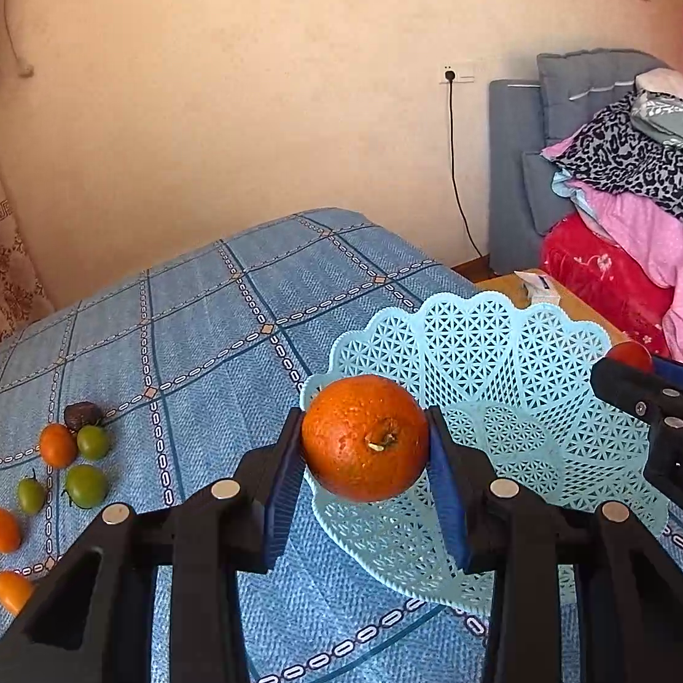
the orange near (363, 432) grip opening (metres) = 0.03
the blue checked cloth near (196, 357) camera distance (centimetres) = 33
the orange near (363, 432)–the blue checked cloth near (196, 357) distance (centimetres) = 29
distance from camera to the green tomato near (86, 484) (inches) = 8
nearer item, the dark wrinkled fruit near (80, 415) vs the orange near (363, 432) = orange
